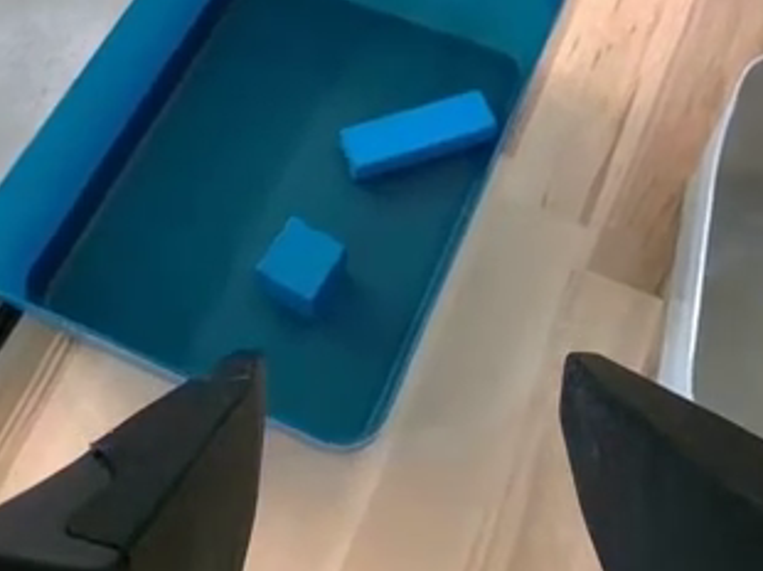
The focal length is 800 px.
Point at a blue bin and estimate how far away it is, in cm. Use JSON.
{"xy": [331, 11], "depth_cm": 44.7}
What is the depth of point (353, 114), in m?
0.419
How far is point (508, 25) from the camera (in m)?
0.418
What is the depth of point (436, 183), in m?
0.401
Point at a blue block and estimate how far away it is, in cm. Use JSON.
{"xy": [424, 134], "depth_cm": 39.4}
